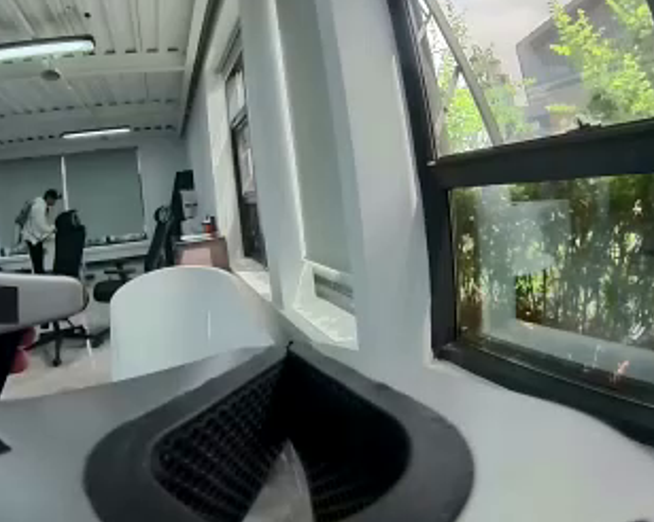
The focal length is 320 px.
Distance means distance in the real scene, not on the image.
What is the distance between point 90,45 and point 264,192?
216.3cm

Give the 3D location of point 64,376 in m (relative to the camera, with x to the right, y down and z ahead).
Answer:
(-1.671, 0.853, 1.746)

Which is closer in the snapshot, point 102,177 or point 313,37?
point 313,37

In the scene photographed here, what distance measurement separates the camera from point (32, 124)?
2.864 metres

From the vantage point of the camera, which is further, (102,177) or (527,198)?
(102,177)

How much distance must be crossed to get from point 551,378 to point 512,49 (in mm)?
891

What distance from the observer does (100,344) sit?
89.83 inches

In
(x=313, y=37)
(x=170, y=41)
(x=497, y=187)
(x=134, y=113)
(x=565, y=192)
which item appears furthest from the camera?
(x=134, y=113)

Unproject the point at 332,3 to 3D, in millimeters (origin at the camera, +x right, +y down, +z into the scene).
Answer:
(34, -740, 751)

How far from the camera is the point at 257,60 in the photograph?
5.074 ft

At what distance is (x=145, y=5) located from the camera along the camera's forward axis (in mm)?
1941

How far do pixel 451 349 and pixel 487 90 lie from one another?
2.720ft

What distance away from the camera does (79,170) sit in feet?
10.711

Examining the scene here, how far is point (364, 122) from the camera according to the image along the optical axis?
33.39 inches

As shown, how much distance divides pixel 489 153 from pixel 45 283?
3.006 ft

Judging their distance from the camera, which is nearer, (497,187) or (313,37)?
(497,187)

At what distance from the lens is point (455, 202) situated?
1074 millimetres

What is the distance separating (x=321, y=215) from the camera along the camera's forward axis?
1537 millimetres

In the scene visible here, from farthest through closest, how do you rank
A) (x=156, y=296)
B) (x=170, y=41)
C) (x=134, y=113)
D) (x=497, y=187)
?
(x=134, y=113) → (x=170, y=41) → (x=156, y=296) → (x=497, y=187)

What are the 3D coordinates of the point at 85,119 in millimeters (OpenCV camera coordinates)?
(-3032, -1659, 3128)

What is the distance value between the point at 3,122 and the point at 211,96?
293.6cm

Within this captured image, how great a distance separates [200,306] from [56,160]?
11.141ft

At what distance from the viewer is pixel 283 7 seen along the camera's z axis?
1403 millimetres
